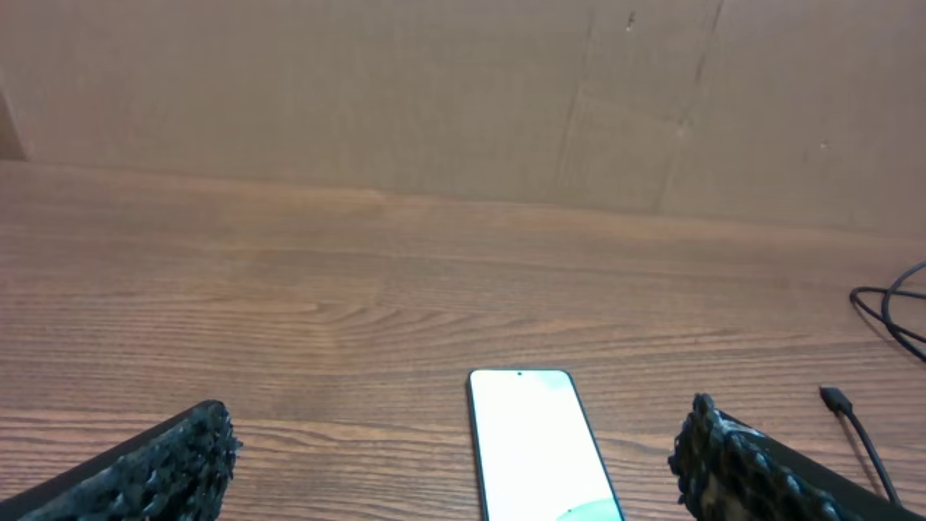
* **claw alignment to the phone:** Right 0.046 m and down 0.156 m
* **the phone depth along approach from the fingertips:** 0.112 m
